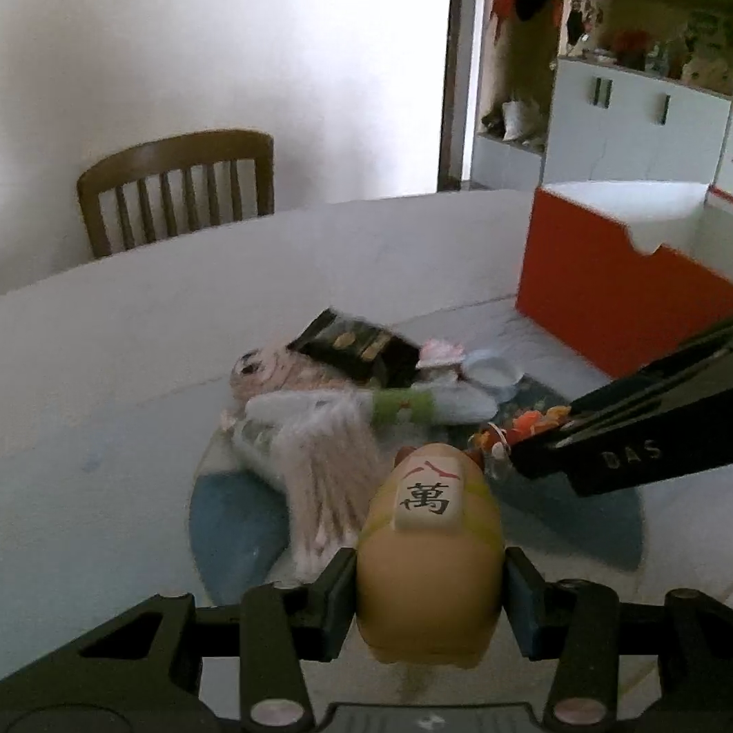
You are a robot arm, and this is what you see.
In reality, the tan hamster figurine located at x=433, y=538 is 3.9 cm wide.
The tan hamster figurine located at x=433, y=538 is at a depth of 13.2 cm.
